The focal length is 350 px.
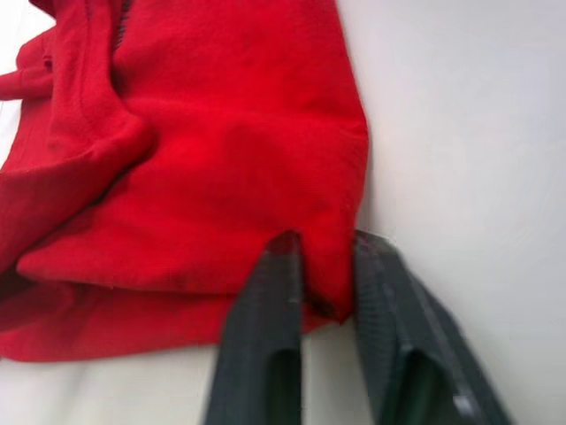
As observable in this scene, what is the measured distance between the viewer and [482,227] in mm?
83

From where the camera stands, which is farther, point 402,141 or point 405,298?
point 402,141

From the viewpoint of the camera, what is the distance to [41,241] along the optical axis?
5.64 inches

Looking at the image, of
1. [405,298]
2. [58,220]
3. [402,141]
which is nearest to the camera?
[405,298]

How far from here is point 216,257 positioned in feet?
0.34

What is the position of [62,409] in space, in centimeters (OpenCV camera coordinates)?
(-8.8, 7.9, 13.7)

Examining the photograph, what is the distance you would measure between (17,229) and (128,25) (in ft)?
0.38

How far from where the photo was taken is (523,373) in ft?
0.23

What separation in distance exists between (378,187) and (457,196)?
0.02 metres

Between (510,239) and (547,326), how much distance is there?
2.0cm

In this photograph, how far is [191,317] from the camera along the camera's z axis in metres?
0.11

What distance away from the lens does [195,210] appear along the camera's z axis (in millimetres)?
118

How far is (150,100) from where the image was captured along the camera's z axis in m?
0.15

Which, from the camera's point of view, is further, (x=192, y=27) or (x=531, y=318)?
(x=192, y=27)

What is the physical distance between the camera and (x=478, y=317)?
0.254 feet

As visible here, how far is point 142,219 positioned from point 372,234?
0.276ft

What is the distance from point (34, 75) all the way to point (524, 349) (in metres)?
0.27

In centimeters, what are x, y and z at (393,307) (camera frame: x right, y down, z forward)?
(2.0, 1.8, 6.4)

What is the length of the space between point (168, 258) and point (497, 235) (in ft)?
0.31

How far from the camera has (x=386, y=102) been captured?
0.10 m

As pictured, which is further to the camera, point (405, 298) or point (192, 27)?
point (192, 27)

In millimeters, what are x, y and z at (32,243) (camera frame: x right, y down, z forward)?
(-103, 13, 140)

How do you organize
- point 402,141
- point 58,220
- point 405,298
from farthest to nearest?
point 58,220 → point 402,141 → point 405,298
